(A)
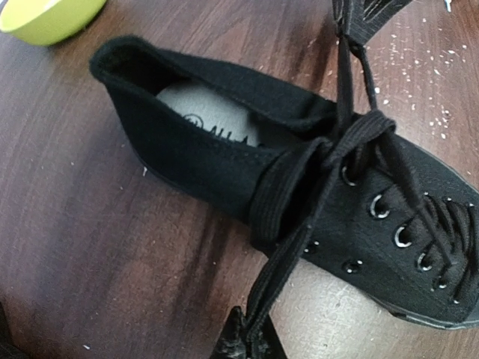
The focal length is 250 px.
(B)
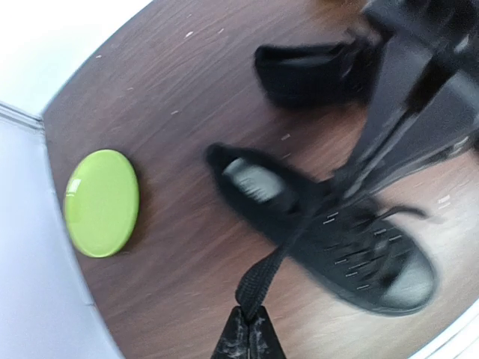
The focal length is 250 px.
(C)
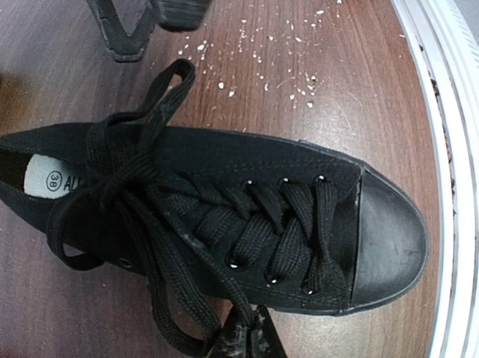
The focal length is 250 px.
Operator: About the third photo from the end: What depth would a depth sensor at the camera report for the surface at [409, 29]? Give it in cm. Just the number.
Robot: 16
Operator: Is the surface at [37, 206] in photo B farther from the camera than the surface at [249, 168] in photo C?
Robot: yep
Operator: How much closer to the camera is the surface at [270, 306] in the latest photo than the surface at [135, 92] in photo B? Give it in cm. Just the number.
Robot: 25
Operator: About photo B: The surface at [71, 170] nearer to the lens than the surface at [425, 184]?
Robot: nope
